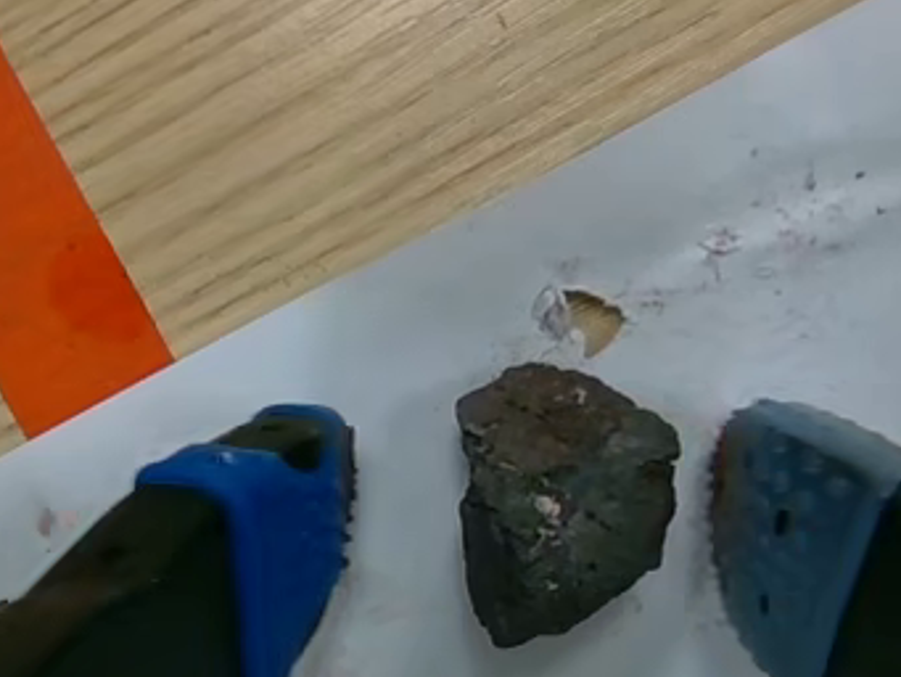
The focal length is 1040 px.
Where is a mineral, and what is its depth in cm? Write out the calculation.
Pixel: (566, 498)
Endpoints: (565, 369), (577, 623)
Span in the image = sqrt((577 - 565)**2 + (623 - 369)**2) = 254 px
True span ~ 2.7 cm
Depth = focal length * true span / span in the image = 1040 * 2.7 / 254 = 11.1 cm
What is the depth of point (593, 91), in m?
0.116
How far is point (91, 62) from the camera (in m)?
0.116
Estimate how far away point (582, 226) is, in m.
0.116
